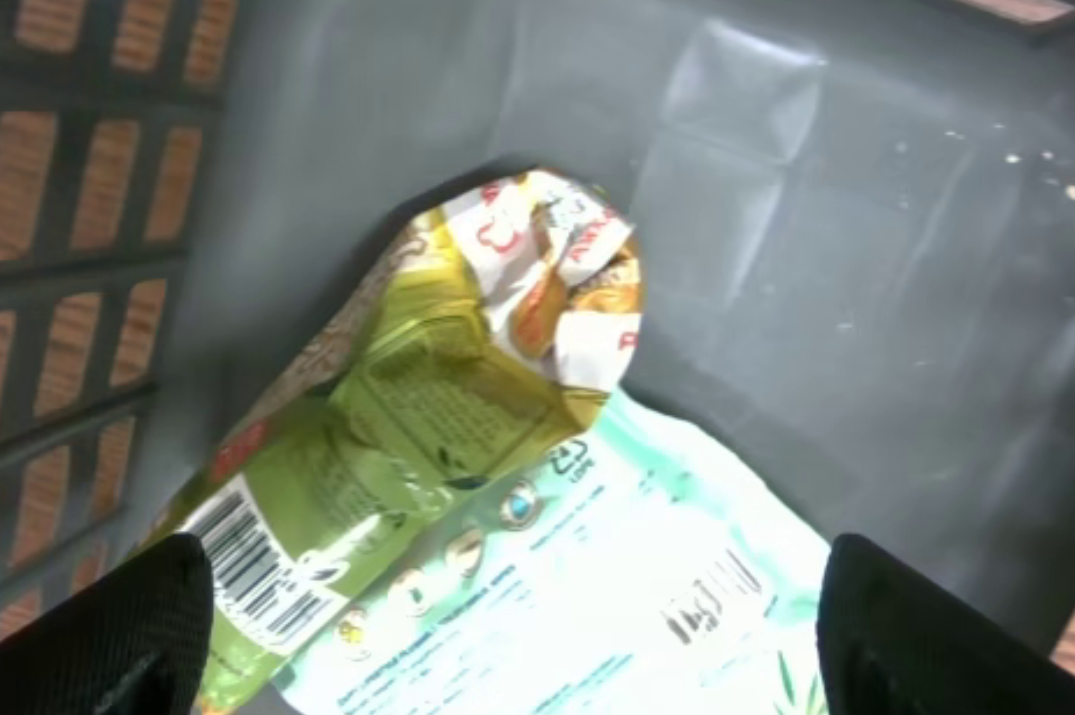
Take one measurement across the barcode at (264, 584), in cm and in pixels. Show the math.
Real size ≈ 3.5 cm
Endpoints: (200, 508), (307, 635)
Apparent size = √((307 - 200)² + (635 - 508)²) = 166 px
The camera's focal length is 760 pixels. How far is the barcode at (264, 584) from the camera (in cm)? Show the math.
Distance = focal length × real size / apparent size = 760 × 3.5 / 166 = 16.0 cm
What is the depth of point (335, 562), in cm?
15.1
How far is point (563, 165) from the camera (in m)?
0.183
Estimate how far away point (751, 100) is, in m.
0.177
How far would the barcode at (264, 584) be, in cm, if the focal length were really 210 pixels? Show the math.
Distance = focal length × real size / apparent size = 210 × 3.5 / 166 = 4.4 cm
